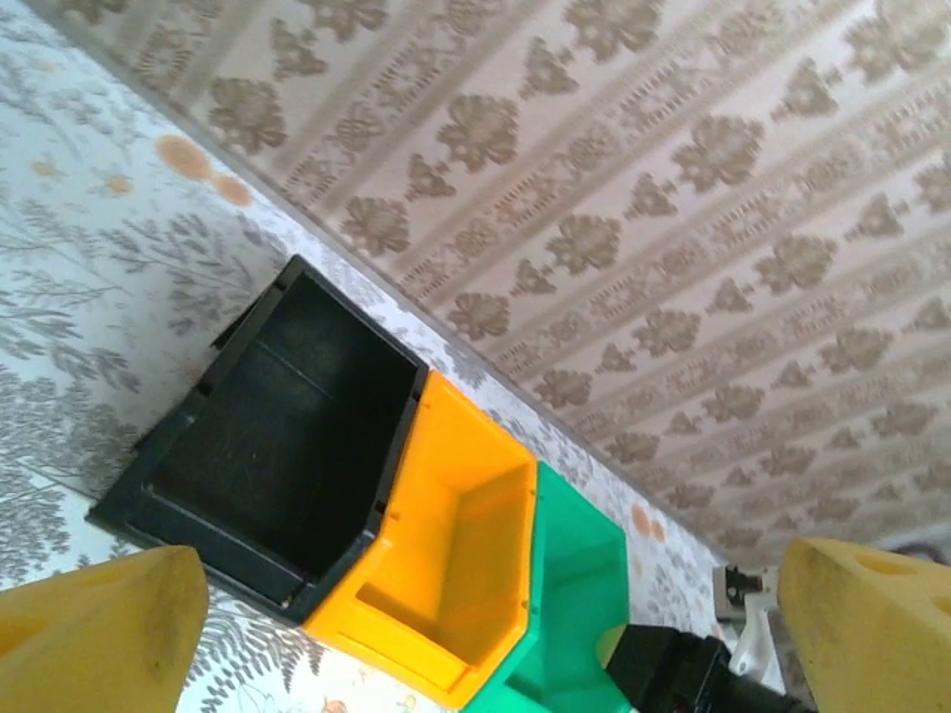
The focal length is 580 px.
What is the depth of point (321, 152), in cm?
50.0
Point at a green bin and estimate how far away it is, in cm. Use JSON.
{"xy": [553, 675], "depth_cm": 45.0}
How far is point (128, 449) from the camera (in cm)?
31.5
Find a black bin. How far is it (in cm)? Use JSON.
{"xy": [269, 471], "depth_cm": 36.5}
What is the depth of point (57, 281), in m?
0.328
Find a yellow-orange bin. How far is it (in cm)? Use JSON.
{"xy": [431, 608], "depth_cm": 40.7}
